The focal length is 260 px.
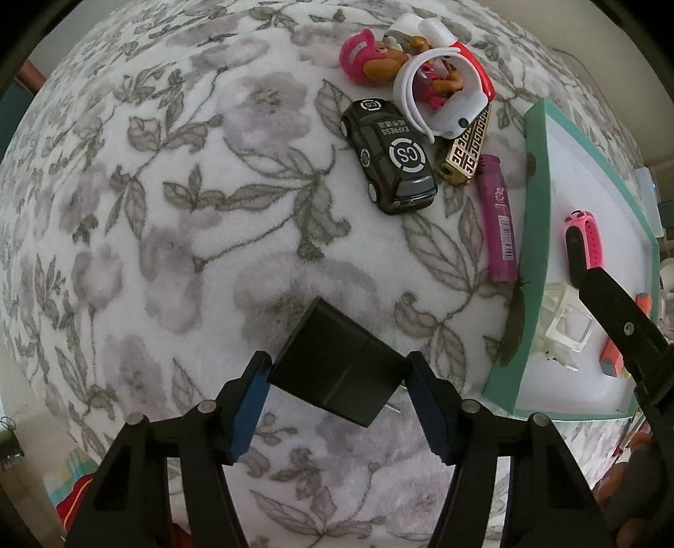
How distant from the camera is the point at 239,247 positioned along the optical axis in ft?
0.476

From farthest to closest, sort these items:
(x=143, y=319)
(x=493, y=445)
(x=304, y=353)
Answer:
(x=143, y=319) → (x=304, y=353) → (x=493, y=445)

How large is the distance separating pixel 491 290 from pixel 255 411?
157 mm

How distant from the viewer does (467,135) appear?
133 millimetres

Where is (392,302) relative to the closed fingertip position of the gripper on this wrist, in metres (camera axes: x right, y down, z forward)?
(0.034, -0.027, 0.019)

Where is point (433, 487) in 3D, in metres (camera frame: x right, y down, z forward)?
(0.077, 0.155, 0.149)

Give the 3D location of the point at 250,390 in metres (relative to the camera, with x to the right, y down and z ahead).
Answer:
(-0.032, 0.037, 0.087)

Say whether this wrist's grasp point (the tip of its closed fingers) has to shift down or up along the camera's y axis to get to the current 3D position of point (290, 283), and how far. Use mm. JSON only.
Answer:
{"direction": "up", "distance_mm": 38}

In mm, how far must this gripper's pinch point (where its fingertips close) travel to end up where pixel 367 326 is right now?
29

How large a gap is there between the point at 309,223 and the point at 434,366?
0.383 ft

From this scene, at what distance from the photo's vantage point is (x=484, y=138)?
0.152 metres

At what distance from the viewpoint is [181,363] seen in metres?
0.141

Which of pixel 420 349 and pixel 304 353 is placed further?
pixel 420 349

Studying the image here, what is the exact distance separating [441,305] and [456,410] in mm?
86

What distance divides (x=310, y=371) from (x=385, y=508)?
6.06 inches

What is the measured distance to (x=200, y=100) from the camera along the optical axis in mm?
144

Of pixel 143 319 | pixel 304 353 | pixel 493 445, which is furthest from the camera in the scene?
pixel 143 319

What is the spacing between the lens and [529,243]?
0.478 feet

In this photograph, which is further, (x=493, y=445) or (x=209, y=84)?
(x=209, y=84)

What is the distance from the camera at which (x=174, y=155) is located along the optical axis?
0.468 feet

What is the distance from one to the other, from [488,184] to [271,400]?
19.9cm

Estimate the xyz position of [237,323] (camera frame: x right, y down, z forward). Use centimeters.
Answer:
(-5.8, 2.0, 14.4)

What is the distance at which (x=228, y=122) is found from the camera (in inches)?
5.72

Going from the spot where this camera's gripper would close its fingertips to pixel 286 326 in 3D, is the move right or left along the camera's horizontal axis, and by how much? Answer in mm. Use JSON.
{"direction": "left", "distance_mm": 28}

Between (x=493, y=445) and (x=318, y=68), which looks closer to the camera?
(x=493, y=445)

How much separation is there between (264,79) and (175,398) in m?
0.243

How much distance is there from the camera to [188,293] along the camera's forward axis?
14.3 cm
